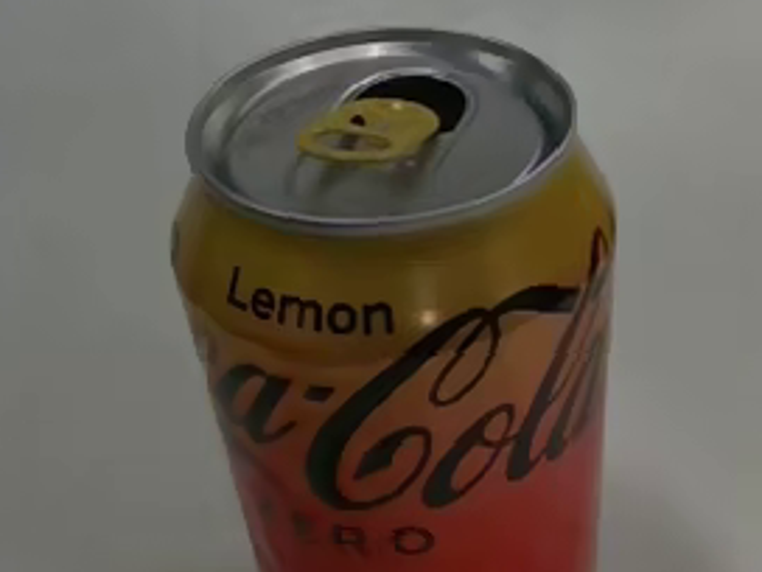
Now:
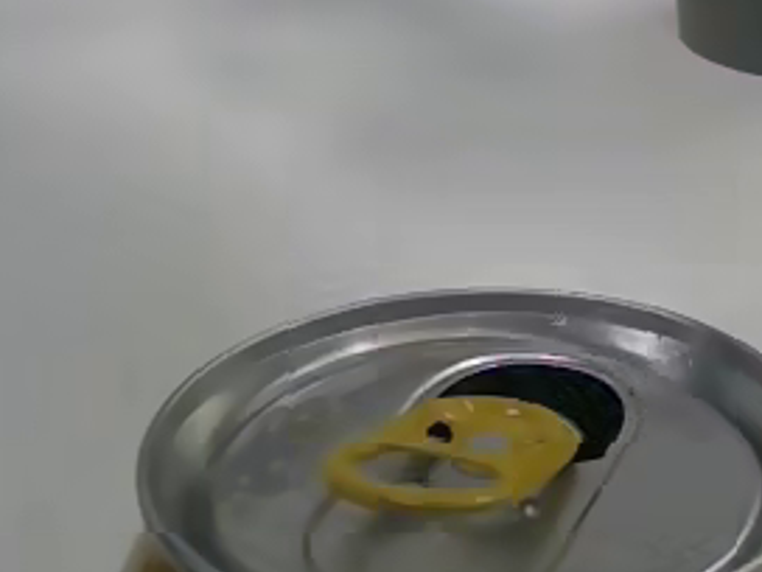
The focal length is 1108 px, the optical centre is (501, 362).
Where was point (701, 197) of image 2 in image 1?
[611, 3]
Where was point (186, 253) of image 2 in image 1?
[157, 32]
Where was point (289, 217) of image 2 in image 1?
[249, 5]
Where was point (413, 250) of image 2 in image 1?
hidden
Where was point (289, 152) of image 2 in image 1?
out of view
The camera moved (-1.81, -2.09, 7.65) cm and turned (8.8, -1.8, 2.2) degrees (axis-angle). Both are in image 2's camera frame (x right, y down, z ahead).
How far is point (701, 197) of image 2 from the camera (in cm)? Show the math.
Match in image 1: (611, 3)
Lens distortion: small
With the camera's turn undone = (611, 3) rotated by (-8.8, 1.8, -2.2) degrees = (631, 178)
Shift in x = 631 - 701 = -70 px
Pixels from centre = 631 - 501 = 130 px
Depth = (focal length · move right - pixels from centre · move ahead) / shift = (1108 · (-1.81) - 130 · 7.65) / (-70) = (-2005.48 - 994.5) / (-70) = -2999.98 / (-70) = 42.9 cm
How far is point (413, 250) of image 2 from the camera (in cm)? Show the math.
Match in image 1: hidden, so can't triangulate
Depth ≈ 39.3 cm
